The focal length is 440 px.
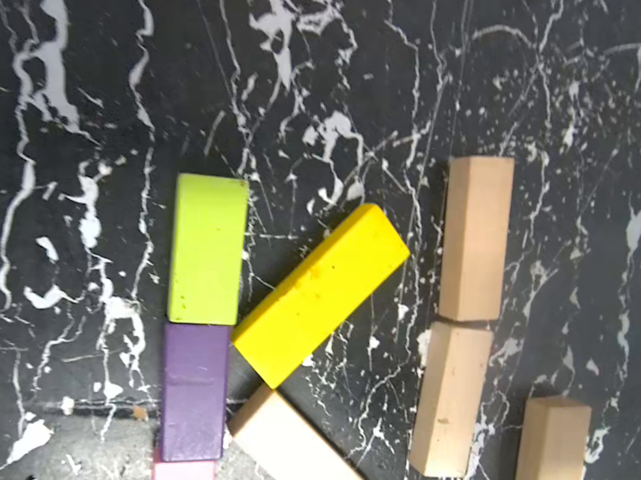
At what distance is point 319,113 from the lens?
0.715 feet

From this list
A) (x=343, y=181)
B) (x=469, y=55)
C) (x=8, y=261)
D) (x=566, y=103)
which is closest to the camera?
(x=8, y=261)

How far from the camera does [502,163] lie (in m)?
0.24

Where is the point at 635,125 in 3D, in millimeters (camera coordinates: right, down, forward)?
(165, -56, 294)

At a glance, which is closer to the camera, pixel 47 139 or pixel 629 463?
pixel 47 139

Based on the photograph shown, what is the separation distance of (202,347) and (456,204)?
0.468 ft

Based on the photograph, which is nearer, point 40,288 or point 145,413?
point 40,288

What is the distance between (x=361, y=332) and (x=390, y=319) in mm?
17

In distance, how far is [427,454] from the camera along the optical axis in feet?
0.79

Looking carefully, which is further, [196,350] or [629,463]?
[629,463]

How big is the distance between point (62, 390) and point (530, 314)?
25.2cm

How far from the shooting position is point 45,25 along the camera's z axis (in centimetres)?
16.7

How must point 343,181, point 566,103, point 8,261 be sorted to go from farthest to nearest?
point 566,103
point 343,181
point 8,261

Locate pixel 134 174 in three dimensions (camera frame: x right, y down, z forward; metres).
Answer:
(-0.083, -0.028, 0.184)

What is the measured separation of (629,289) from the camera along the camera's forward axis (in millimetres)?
303

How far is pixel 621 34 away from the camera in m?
0.28

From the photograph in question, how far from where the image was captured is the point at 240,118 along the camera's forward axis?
20.2 centimetres

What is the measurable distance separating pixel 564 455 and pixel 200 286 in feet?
0.73

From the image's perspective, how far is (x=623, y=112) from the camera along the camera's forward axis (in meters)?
0.29

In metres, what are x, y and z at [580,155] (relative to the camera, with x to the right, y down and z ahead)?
(0.134, -0.041, 0.281)

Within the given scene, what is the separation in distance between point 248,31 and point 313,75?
0.04m

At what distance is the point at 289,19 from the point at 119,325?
0.15 meters

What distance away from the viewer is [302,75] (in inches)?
8.41
